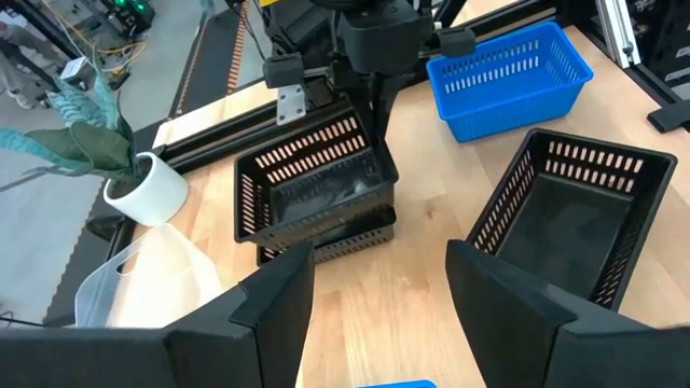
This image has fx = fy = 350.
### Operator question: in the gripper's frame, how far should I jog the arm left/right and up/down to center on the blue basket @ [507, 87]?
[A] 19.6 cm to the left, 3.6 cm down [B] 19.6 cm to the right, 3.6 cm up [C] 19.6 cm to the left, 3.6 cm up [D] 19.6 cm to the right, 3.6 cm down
B

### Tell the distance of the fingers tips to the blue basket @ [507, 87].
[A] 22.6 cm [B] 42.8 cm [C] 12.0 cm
B

